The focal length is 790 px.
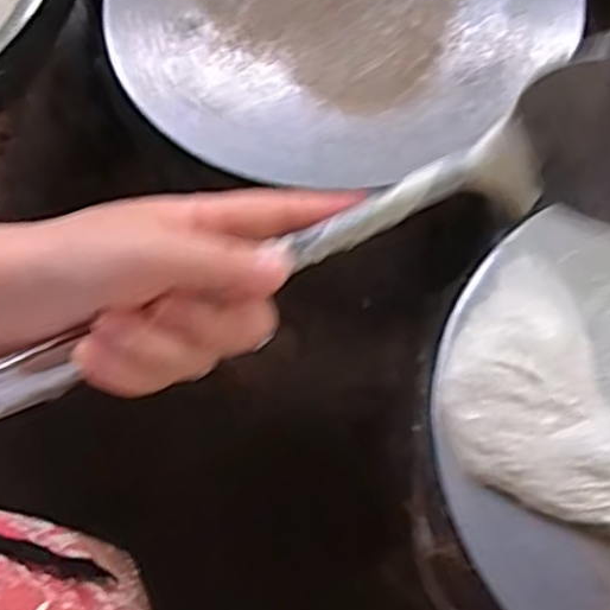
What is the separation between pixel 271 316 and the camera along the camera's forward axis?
0.317 metres

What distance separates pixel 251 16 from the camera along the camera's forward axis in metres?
0.605

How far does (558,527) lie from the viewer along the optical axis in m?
0.490

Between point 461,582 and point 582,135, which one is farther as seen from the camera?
point 461,582

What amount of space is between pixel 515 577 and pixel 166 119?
0.396m

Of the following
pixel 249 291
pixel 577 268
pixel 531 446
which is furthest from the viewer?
pixel 577 268

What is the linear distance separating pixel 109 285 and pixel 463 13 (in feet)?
1.375

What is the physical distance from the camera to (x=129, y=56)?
1.996ft

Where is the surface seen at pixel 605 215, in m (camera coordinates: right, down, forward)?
(0.134, -0.040, 0.347)

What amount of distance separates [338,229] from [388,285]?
39.8 cm

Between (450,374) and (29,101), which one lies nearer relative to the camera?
(450,374)

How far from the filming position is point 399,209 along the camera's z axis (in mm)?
319

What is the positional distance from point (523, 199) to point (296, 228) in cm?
9.8

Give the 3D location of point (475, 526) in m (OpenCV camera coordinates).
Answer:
(0.107, 0.139, 0.500)

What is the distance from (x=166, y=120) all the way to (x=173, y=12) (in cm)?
9.5

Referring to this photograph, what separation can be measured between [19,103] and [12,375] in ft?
1.466

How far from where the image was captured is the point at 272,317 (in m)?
0.317

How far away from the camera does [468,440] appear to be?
19.89 inches

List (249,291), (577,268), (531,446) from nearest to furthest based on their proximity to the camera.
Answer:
(249,291) → (531,446) → (577,268)

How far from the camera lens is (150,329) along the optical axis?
29.8cm

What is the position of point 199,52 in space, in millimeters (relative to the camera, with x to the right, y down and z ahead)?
(-80, -193, 600)

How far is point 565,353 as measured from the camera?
1.684 feet
